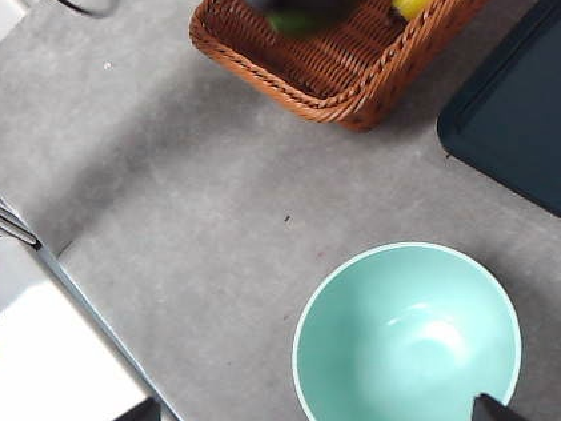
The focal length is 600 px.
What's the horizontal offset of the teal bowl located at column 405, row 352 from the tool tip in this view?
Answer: right: 0.054 m
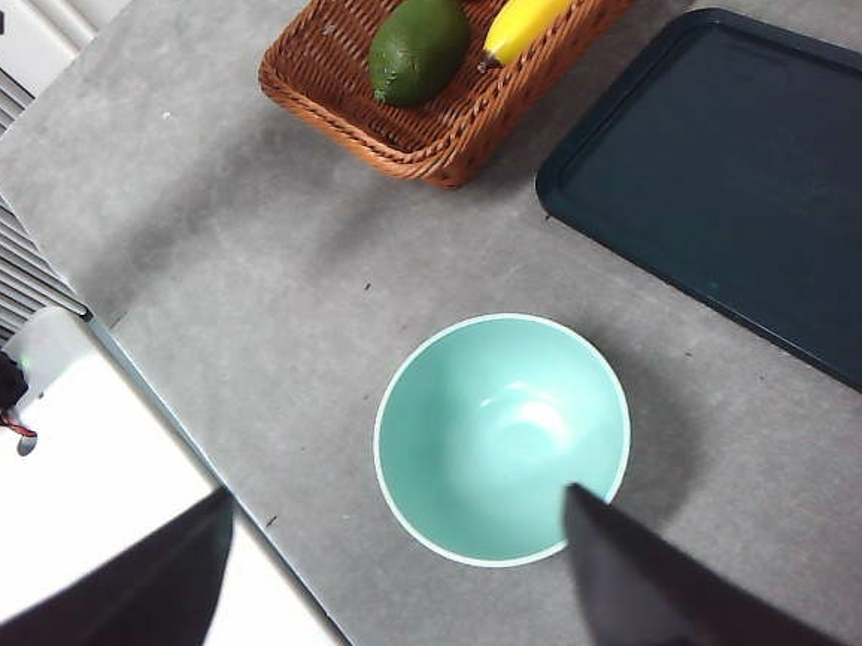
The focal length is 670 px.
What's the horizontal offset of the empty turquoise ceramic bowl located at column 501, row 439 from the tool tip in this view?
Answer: right: 0.056 m
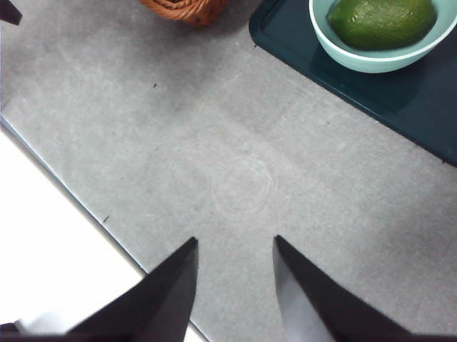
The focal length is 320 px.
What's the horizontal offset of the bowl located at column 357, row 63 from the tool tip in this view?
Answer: right: 0.103 m
